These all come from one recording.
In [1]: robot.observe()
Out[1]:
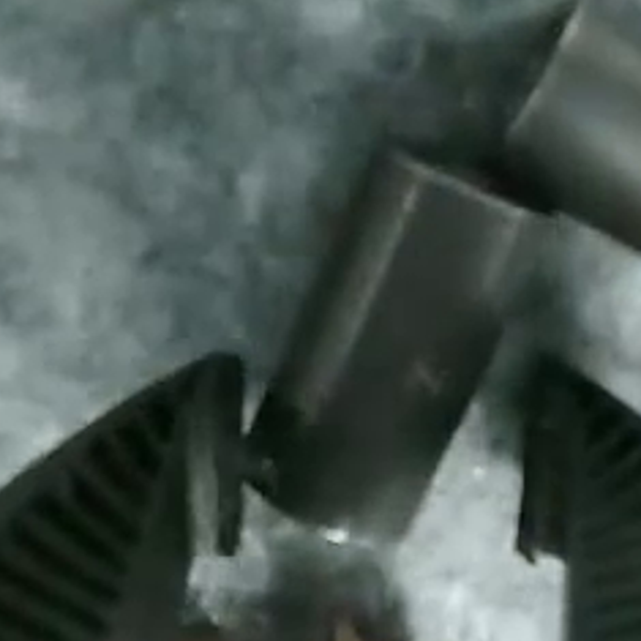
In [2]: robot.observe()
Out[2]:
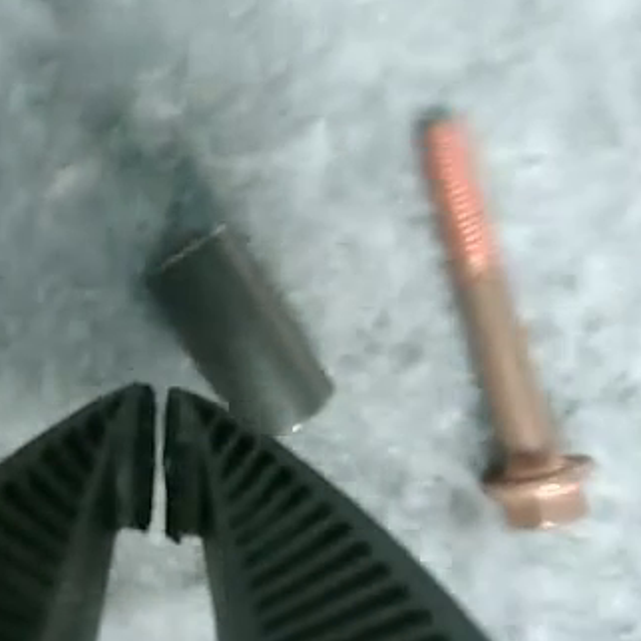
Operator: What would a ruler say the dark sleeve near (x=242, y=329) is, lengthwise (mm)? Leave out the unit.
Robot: 34
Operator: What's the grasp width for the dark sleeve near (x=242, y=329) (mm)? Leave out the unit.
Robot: 18
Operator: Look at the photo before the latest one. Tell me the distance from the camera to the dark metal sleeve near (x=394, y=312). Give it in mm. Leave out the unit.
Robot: 105
